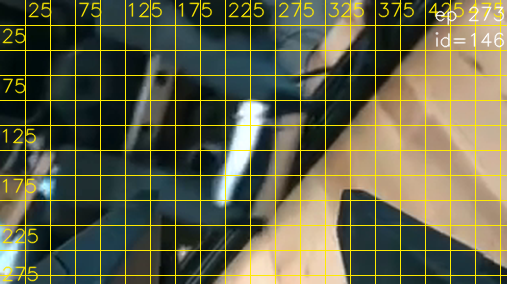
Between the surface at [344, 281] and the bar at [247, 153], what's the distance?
distance from the surface at [344, 281] to the bar at [247, 153] is roughly 0.348 m
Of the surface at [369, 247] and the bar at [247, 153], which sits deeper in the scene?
Of the surface at [369, 247] and the bar at [247, 153], the more distant from the viewpoint is the bar at [247, 153].
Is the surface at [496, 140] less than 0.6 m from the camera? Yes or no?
yes
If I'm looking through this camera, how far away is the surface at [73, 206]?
The distance from the camera to the surface at [73, 206] is 0.163 m.
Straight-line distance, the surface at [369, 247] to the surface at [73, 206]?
In the real scene, the surface at [369, 247] and the surface at [73, 206] are separated by 0.103 m, point to point.
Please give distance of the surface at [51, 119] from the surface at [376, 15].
The straight-line distance between the surface at [51, 119] and the surface at [376, 15] is 0.365 m.
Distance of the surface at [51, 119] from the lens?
By my estimate, the surface at [51, 119] is 0.185 m from the camera.
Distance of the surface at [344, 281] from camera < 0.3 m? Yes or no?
no
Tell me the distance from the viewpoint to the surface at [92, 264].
From the lens, the surface at [92, 264] is about 0.069 m away.
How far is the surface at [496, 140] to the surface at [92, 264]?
Measured in 3D, the distance from the surface at [496, 140] to the surface at [92, 264] is 0.353 m.
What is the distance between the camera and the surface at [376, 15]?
The camera's distance to the surface at [376, 15] comes out to 0.482 m.
